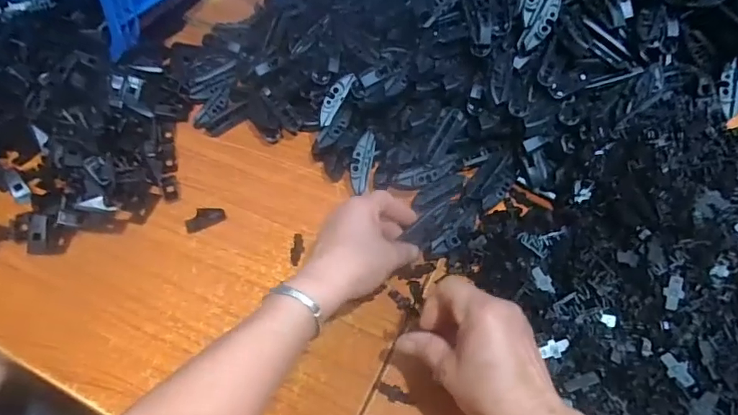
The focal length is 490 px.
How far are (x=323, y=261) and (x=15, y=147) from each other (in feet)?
1.505

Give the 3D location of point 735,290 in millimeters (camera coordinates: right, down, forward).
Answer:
(288, 65, 389)

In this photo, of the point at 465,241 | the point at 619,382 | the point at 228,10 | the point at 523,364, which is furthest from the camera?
the point at 228,10

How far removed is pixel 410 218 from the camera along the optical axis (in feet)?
1.584

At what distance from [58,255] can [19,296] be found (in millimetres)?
51

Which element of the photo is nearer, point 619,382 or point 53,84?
point 619,382

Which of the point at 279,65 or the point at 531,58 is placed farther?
the point at 279,65

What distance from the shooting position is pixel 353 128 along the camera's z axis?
580 mm

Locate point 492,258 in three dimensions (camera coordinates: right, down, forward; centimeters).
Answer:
(12.0, 5.0, 48.0)

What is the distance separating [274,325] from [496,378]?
0.484ft

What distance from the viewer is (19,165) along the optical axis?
0.580 meters

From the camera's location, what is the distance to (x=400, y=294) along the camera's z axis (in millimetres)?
466

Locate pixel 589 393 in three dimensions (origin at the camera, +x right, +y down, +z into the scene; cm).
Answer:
(16.9, 14.3, 38.0)

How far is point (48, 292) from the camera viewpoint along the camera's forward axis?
47.9 centimetres

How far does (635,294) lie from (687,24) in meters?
0.326

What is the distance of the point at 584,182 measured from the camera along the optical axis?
47.9cm

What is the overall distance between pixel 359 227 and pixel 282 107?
26.3cm

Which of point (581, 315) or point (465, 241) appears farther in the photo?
point (465, 241)

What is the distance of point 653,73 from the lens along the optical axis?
1.672 feet

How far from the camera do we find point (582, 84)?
537 millimetres

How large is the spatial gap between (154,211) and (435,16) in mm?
374

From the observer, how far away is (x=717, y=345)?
1.260 feet

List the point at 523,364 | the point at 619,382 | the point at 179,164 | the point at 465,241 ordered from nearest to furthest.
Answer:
the point at 523,364 < the point at 619,382 < the point at 465,241 < the point at 179,164
